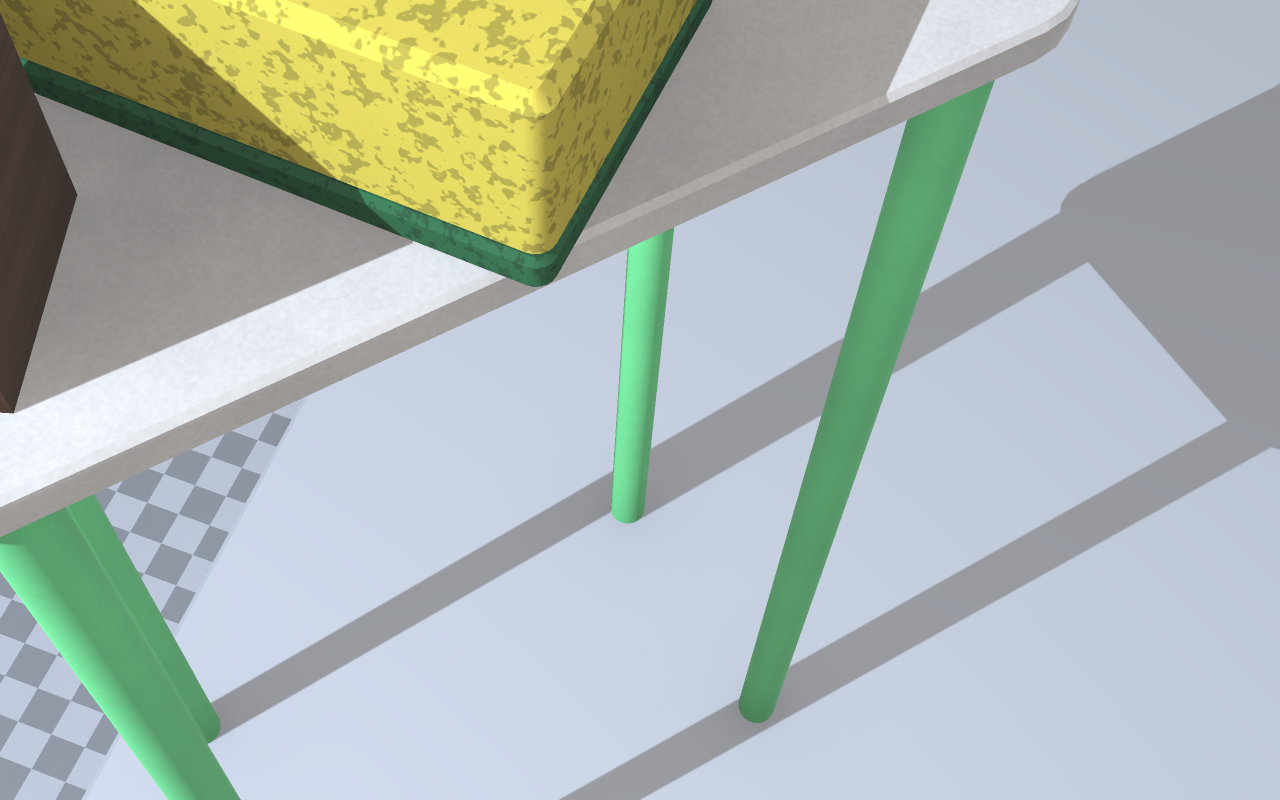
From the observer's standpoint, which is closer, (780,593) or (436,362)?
(780,593)

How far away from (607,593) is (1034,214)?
0.726ft

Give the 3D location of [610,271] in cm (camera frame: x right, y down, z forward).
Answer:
(-1.1, -4.6, 56.8)

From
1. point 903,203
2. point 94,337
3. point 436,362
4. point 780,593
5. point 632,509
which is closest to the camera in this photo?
point 94,337

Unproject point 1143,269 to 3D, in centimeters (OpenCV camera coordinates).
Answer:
(18.4, -4.8, 58.0)

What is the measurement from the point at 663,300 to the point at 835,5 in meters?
0.188

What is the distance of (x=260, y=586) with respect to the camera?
50.1cm

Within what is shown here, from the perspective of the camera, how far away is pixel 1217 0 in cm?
65.0

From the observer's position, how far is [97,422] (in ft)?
0.610

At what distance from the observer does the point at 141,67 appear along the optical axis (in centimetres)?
19.3

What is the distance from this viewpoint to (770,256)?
0.575m

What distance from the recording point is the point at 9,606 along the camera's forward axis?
127.5 centimetres

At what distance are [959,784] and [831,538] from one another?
0.466 ft

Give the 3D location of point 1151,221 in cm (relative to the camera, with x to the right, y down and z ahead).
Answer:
(19.1, -6.7, 59.1)

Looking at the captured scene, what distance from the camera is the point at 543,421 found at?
53.6 cm

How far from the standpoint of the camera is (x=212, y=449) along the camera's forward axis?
4.445ft

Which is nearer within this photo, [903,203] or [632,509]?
[903,203]

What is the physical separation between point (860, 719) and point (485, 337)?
0.183 m

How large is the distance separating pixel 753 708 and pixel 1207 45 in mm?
345

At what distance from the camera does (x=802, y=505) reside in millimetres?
364

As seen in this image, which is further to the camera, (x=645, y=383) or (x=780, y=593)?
(x=645, y=383)

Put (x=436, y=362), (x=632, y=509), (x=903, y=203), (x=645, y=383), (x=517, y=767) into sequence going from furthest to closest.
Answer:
(x=436, y=362), (x=632, y=509), (x=517, y=767), (x=645, y=383), (x=903, y=203)

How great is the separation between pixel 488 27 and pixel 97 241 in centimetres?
6.1
